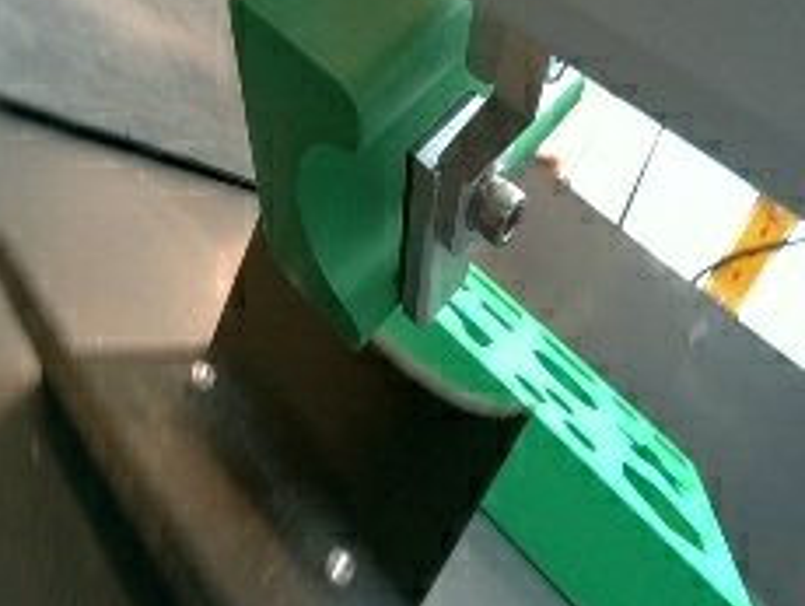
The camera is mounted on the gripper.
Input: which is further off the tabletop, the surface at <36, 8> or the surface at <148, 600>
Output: The surface at <36, 8>
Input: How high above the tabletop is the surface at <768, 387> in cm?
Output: 11.8 centimeters
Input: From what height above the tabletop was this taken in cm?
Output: 11.5 centimeters
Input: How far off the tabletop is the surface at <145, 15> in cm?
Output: 5.7 centimeters
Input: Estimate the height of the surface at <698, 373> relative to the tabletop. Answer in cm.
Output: 9.3 centimeters
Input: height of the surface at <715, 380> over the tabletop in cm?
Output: 9.7 centimeters
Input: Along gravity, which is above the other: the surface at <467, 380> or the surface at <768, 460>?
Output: The surface at <768, 460>
